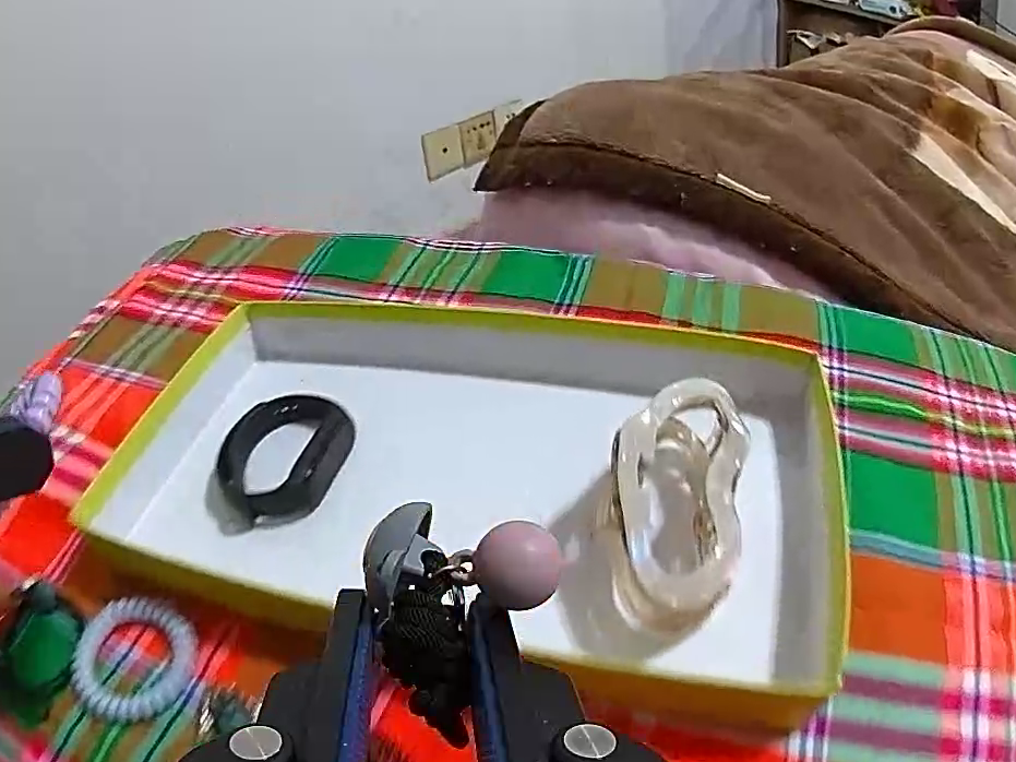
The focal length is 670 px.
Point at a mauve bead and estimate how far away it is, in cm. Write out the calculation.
Pixel: (521, 567)
Edges: (493, 527), (544, 601)
Apparent size = √((544 − 493)² + (601 − 527)²) = 90 px
Actual size ≈ 1.6 cm
Depth = focal length × actual size / apparent size = 670 × 1.6 / 90 = 11.9 cm
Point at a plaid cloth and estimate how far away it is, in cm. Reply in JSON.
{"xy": [966, 586], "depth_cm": 18.4}
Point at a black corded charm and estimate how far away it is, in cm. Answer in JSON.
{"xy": [426, 657], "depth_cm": 11.0}
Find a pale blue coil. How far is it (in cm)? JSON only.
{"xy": [133, 657], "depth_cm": 23.6}
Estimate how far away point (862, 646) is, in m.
0.184
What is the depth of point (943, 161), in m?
0.425
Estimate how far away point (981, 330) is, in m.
0.313
